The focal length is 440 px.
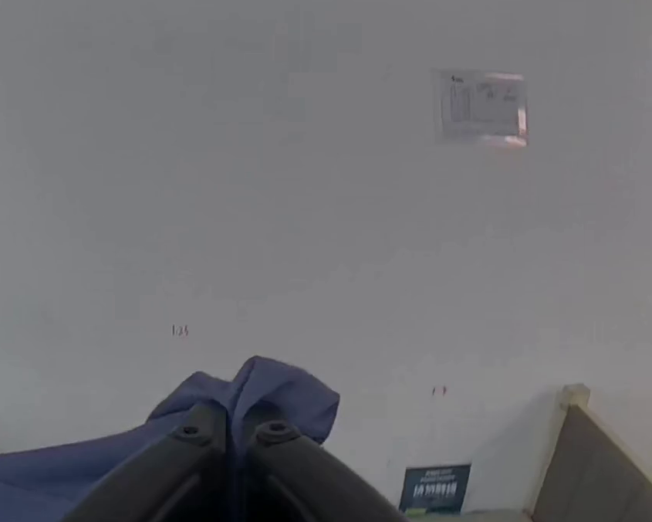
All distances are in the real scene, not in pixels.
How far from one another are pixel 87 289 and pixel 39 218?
0.203 m

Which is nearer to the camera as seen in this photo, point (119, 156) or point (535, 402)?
point (119, 156)

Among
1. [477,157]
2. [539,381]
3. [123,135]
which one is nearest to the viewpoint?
[123,135]

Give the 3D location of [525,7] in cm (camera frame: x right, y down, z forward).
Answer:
(55.4, -63.2, 95.6)

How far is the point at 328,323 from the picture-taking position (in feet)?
3.299

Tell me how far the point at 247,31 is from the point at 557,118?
31.90 inches

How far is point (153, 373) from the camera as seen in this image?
95.5 centimetres

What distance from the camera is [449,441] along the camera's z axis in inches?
44.34

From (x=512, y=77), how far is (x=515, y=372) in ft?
2.483

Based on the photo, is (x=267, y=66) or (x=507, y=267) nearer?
(x=267, y=66)

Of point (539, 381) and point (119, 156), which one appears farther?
point (539, 381)

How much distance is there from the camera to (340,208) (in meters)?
0.963

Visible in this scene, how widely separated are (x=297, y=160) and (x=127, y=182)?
376mm

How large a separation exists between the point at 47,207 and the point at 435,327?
0.960 m

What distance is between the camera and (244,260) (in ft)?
3.104

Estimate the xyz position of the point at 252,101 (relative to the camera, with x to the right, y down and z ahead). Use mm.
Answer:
(-150, -341, 886)

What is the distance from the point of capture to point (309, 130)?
36.20 inches

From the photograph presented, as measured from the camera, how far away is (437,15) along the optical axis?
3.023 feet

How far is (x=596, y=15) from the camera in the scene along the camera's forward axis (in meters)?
0.996

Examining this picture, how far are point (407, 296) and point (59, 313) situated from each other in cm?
82.0

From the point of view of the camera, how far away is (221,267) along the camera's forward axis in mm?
940

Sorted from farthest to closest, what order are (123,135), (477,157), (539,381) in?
(539,381), (477,157), (123,135)

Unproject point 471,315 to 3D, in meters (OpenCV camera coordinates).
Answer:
(0.365, 0.138, 1.067)
